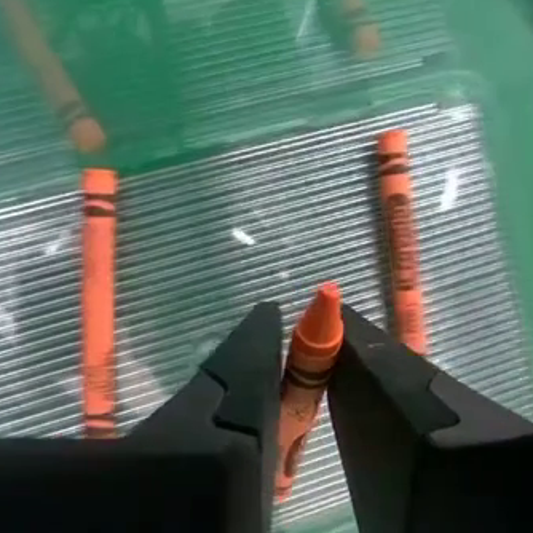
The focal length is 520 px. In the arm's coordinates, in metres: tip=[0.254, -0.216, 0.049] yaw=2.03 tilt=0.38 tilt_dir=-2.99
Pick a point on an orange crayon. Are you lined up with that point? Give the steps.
Orange crayon: at (305, 356)
Where the gripper would land: (277, 302)
Gap right in the image ≈ -0.005 m (as if seen from straight overhead; perspective puts the point's pixel right of the landing spot)
Gap up in the image ≈ -0.001 m
Image right, in the arm's axes = (cos(yaw), sin(yaw)) = (cos(2.03), sin(2.03)) = (-0.443, 0.896)
Image up, in the arm's axes = (-sin(yaw), cos(yaw)) = (-0.896, -0.443)
Move = gap right × image right + gap up × image up = -0.005 × (-0.443, 0.896) + (-0.001) × (-0.896, -0.443) = (0.003, -0.004) m
Goal = tip + move = (0.254, -0.216) + (0.003, -0.004) = (0.257, -0.220) m
Length of the move = √(0.003² + (-0.004)²) = 0.005 m
Lined up (within 0.02 m)? 0.005 < 0.02, so yes
